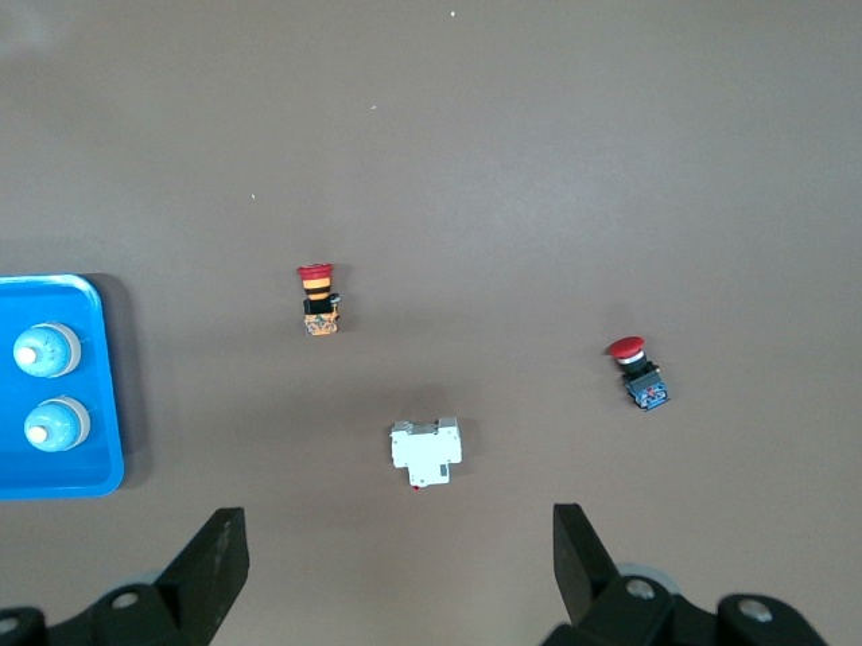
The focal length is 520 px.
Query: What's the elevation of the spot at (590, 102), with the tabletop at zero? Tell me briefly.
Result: Relative to the tabletop, the height of the spot at (590, 102) is 0.0 cm.
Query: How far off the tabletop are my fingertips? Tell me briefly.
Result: To bring its tips level with the tabletop, the hand must descend 43.9 cm.
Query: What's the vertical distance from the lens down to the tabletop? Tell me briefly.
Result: The lens's height over the tabletop is 59.2 cm.
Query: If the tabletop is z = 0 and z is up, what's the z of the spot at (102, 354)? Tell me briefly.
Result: Measured up from the tabletop, the spot at (102, 354) is at 3.1 cm.
